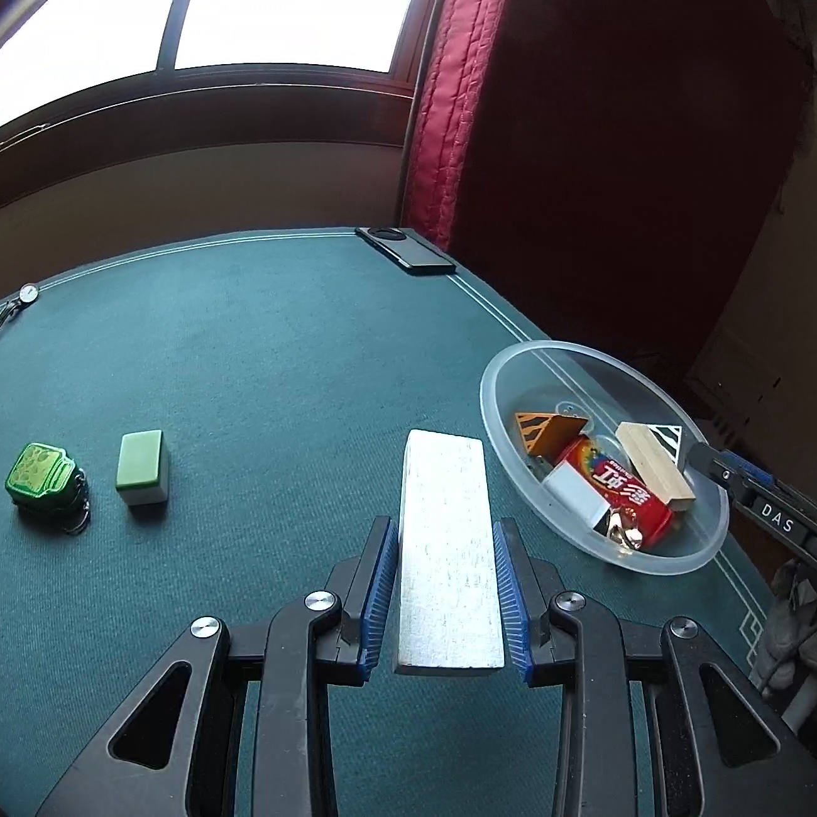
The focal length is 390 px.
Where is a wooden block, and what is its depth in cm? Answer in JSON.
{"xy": [449, 608], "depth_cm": 10.1}
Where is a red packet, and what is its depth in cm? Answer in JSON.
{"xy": [621, 489], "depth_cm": 23.6}
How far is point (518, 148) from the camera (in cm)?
46.3
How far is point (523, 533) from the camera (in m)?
0.228
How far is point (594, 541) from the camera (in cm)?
19.2
